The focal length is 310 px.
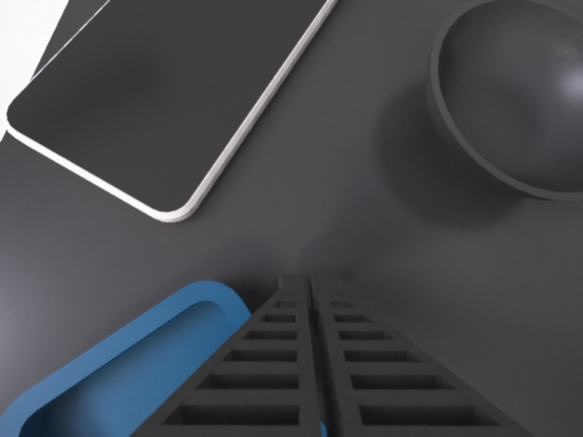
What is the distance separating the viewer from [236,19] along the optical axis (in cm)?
13.1

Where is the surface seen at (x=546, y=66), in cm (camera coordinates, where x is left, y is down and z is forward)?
(-11.5, -6.8, 14.1)

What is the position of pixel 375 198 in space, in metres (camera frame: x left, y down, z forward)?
(-0.034, -0.008, 0.128)

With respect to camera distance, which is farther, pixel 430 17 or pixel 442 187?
pixel 430 17

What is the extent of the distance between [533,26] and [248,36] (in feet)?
0.40

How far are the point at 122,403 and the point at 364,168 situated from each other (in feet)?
0.39

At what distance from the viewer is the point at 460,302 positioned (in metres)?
0.12

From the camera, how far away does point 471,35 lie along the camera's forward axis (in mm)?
135

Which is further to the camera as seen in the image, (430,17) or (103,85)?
(430,17)

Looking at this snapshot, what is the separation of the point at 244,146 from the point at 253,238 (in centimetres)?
3.8

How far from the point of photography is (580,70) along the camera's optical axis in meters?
0.14

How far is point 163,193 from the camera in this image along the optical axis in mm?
110

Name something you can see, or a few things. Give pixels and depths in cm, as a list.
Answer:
- phone (162,93): 11.9 cm

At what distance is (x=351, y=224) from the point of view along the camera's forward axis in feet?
0.41

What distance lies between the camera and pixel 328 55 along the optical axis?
0.466 feet

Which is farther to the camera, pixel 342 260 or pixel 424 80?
pixel 424 80

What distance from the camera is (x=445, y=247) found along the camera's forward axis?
127 mm

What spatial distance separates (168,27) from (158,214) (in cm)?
7.7
